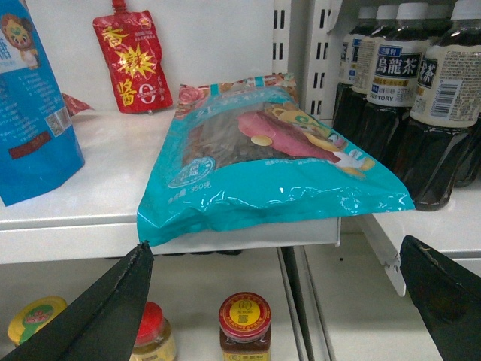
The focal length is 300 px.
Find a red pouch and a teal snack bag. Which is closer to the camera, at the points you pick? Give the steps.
Red pouch: pixel (131, 64), depth ≈ 48.3 cm
Teal snack bag: pixel (263, 159), depth ≈ 24.8 cm
Depths: 24.8 < 48.3
Answer: teal snack bag
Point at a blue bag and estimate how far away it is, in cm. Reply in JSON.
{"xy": [30, 113], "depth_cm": 27.0}
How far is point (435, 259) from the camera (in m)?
0.085
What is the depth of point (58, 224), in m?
0.253
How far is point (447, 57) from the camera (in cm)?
27.6
